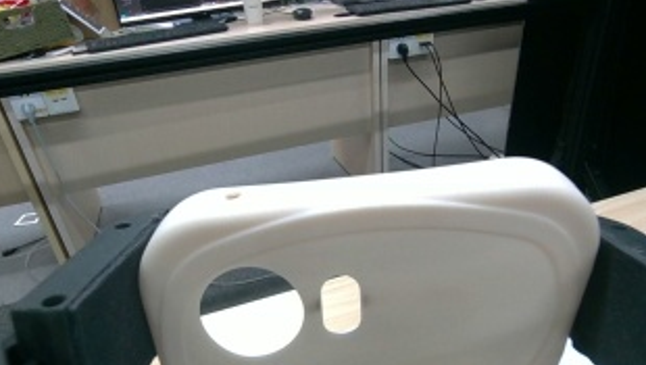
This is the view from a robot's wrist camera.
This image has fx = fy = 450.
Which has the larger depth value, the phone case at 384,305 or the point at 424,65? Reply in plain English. As for the phone case at 384,305 and the point at 424,65, the farther away is the point at 424,65.
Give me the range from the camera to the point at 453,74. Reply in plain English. The depth of the point at 453,74 is 170 cm.
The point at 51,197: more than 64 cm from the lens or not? yes
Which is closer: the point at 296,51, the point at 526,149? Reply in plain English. Between the point at 296,51 and the point at 526,149, the one more in the foreground is the point at 296,51.
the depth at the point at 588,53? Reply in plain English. The camera sees the point at 588,53 at a depth of 124 cm.
